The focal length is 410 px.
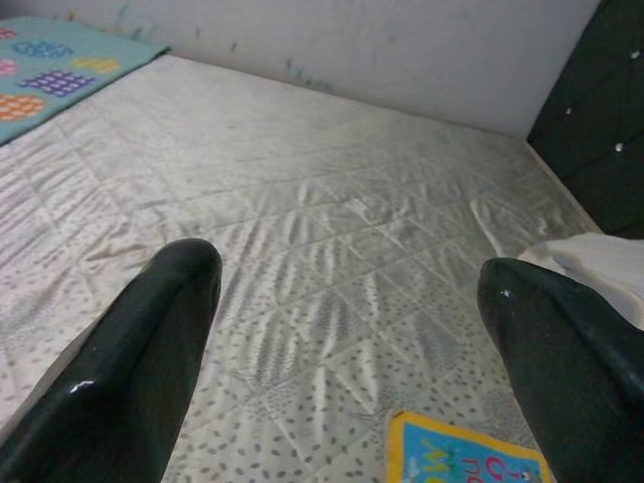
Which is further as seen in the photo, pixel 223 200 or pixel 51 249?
pixel 223 200

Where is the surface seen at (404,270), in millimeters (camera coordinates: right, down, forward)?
(128, 47, 678)

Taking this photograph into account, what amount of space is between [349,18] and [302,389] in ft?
3.683

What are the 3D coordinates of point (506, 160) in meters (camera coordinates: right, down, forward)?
(0.516, -0.234, 1.167)

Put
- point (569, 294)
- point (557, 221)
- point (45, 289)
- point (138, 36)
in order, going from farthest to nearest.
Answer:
1. point (138, 36)
2. point (557, 221)
3. point (45, 289)
4. point (569, 294)

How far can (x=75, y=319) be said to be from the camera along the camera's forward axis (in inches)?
18.76

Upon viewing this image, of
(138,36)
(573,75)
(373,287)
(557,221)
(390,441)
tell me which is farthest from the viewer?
(138,36)

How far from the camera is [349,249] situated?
69.2 cm

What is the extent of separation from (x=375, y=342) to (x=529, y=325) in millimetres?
478

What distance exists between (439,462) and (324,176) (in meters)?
0.592

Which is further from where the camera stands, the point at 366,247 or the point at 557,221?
the point at 557,221

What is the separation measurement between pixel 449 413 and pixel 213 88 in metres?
1.023

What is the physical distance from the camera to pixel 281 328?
52.6cm

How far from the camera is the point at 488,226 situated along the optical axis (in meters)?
0.860

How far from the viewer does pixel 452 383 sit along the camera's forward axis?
0.518 meters

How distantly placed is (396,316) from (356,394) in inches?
5.97

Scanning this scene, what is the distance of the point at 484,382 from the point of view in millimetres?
532

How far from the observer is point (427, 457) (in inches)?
16.83

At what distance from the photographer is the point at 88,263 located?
0.546 m

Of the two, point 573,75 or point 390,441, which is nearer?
point 390,441

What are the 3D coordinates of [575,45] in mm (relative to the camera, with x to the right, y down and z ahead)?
(719, -569, 1177)

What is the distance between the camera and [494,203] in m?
0.947

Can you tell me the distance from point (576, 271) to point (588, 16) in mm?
922
